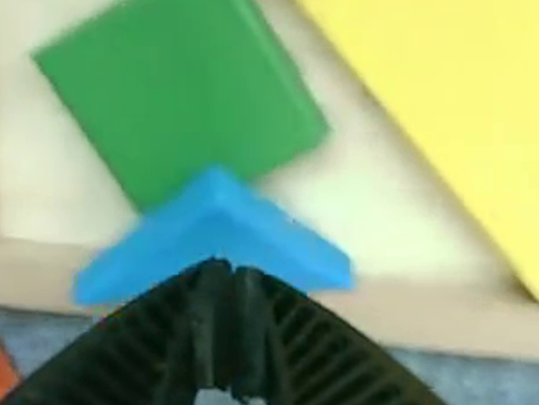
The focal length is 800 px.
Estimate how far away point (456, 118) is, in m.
0.126
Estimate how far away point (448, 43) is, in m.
0.122
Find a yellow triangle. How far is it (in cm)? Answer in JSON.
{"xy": [468, 2], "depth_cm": 12.0}
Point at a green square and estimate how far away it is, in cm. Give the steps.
Location: (179, 82)
Edge pixels: (96, 147), (275, 37)
Span in pixels = sqrt((275 - 96)**2 + (147 - 37)**2) = 210 px
Physical span ~ 3.4 cm
Distance from the camera = focal length * physical span / span in pixels = 800 * 3.4 / 210 = 13.0 cm
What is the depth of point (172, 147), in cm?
13.0
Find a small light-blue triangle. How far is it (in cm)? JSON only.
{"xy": [218, 220], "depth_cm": 12.8}
